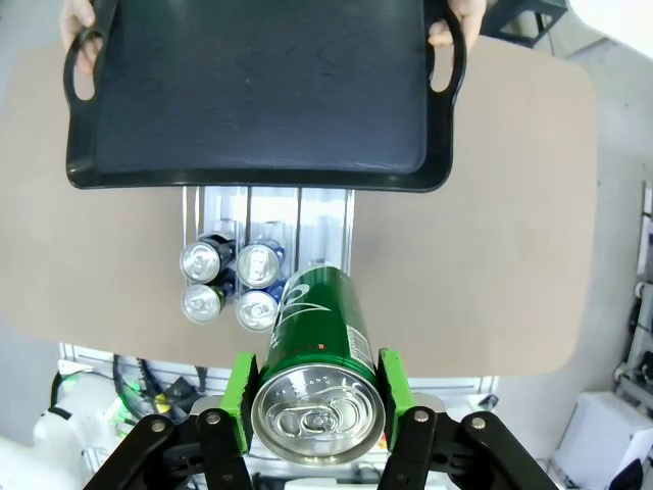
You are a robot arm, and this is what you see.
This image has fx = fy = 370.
Point <444, 341> nearer to the lens than point <185, 415>?
[1] No
[2] Yes
2
Find the distance between point <344, 172> and the camera.
[1] 0.744 m
[2] 1.602 m
[3] 0.346 m
3
Figure out whether point <70, 457> or point <379, 409> is nearer the camera.
[1] point <379, 409>
[2] point <70, 457>
1
Tell me the distance from the viewpoint to point <384, 292>.
[1] 0.303 m
[2] 0.580 m
[3] 0.083 m
[4] 0.158 m
2
